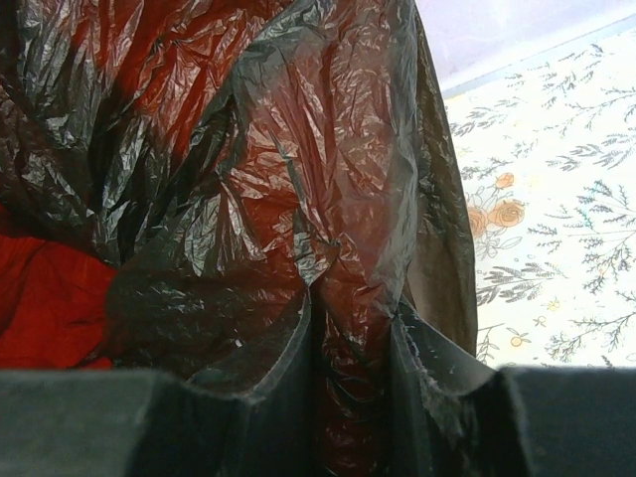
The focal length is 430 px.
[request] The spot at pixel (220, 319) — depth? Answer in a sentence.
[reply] Seen from the camera, the spot at pixel (220, 319) lies at a depth of 164 millimetres.
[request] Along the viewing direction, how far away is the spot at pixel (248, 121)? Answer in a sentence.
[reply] The scene depth at the spot at pixel (248, 121) is 141 millimetres.
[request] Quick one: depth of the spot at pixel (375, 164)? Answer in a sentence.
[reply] The spot at pixel (375, 164) has a depth from the camera of 121 millimetres.
